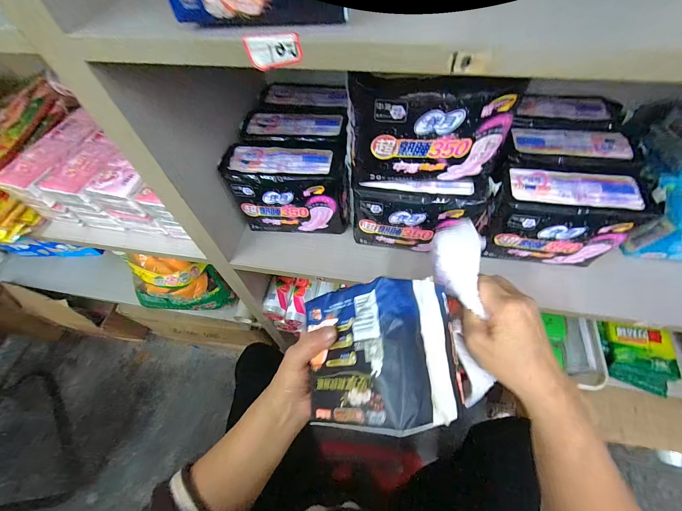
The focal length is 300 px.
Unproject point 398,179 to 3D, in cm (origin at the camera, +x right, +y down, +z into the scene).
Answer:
(7.1, -9.3, 36.6)

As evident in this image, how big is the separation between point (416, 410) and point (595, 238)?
332 mm

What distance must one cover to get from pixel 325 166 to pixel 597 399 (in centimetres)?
78.4

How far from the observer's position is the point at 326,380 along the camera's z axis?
0.259 meters

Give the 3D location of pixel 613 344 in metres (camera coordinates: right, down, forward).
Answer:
(0.586, 0.191, 0.641)

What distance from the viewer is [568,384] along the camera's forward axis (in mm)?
251

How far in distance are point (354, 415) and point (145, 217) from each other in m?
0.415

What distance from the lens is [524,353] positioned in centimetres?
24.6

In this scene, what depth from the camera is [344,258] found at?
0.492 meters

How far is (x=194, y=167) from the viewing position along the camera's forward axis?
1.220ft

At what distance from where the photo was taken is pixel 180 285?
0.641 metres

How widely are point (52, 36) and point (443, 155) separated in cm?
33.6

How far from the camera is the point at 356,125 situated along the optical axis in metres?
0.317

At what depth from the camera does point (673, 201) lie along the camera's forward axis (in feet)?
1.251

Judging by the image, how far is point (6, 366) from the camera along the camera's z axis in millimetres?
1066

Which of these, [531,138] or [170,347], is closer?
[531,138]

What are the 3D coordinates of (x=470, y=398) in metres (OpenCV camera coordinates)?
(0.121, 0.133, 0.278)

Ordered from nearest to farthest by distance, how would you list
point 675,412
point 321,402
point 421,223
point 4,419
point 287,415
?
point 321,402 → point 287,415 → point 421,223 → point 675,412 → point 4,419

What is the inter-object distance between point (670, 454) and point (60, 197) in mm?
1431

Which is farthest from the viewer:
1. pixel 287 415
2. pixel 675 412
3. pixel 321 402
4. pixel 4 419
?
pixel 4 419

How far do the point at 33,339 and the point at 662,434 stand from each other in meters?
1.818

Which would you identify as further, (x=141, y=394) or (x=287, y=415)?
(x=141, y=394)

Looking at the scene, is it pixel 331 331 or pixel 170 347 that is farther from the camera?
pixel 170 347
